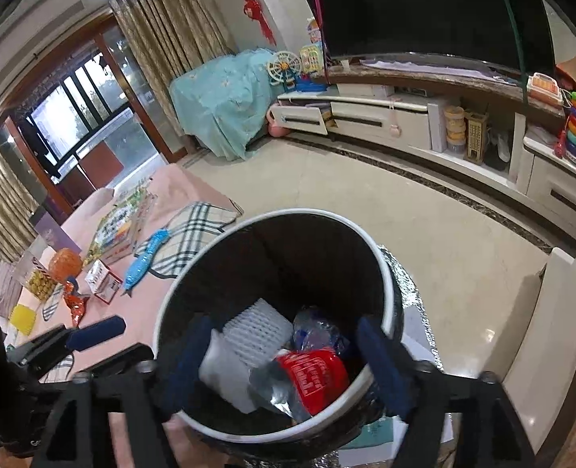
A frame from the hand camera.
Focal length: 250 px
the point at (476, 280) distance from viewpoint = 57.9 cm.
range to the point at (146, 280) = 28.9 cm.
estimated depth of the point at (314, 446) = 9.9 cm.
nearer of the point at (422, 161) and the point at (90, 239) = The point at (90, 239).
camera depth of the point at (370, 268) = 17.4 cm.
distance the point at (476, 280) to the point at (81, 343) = 86.9 cm.
